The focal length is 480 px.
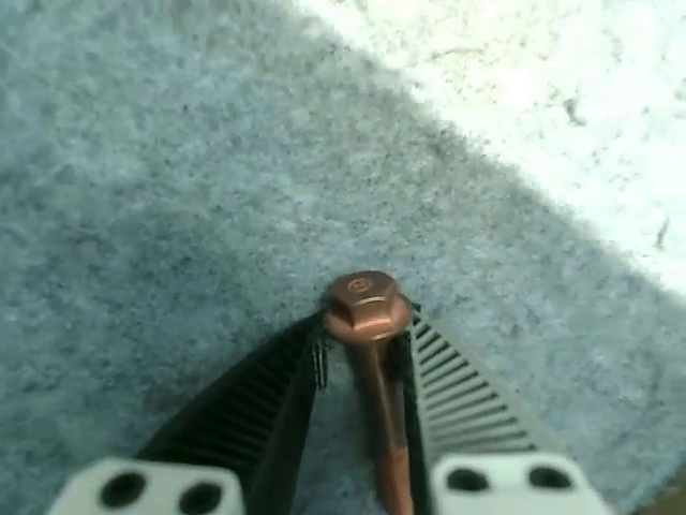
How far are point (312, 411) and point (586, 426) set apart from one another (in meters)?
0.074

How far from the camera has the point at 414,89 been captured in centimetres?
9.8

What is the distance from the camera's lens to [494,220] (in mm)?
109

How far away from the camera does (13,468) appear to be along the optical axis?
0.370 feet

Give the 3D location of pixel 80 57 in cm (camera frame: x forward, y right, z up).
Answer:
(8.9, -4.8, 3.6)

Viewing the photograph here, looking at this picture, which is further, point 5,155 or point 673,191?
point 673,191

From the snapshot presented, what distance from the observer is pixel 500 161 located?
0.345ft

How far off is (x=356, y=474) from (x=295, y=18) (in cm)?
10.8

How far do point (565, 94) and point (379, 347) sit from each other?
6.7 cm

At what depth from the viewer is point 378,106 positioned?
0.099m

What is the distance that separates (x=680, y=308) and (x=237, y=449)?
0.369 ft

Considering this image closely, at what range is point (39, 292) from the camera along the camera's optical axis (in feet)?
0.331

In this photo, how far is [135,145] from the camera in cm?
9.5

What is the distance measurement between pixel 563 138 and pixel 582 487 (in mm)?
69

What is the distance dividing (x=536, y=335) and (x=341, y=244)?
0.180 feet

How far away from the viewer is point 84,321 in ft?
0.341

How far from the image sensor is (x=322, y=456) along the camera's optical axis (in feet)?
0.402

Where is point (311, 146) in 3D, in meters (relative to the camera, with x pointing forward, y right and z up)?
(0.099, -0.006, 0.022)

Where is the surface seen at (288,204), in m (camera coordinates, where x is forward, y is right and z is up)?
(0.102, -0.011, 0.011)
